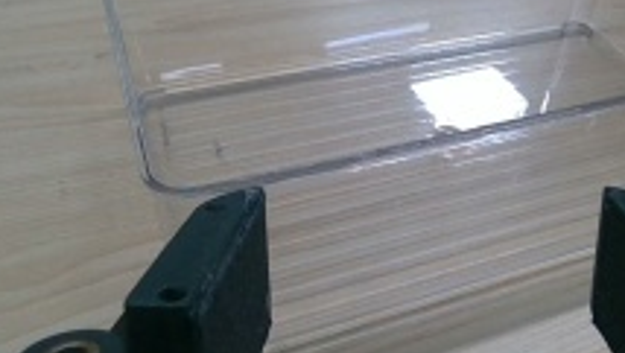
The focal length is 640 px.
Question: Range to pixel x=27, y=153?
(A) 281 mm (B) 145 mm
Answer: A

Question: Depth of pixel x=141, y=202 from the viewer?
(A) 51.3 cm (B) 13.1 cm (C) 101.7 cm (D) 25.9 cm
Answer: D

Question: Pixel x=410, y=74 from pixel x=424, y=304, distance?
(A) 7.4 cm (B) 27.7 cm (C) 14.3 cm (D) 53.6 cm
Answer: C

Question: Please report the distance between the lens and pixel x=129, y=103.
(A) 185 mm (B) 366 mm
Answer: A

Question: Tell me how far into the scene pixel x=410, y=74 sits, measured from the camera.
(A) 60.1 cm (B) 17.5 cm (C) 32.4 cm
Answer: C

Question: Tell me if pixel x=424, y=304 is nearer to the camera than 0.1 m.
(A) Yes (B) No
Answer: B

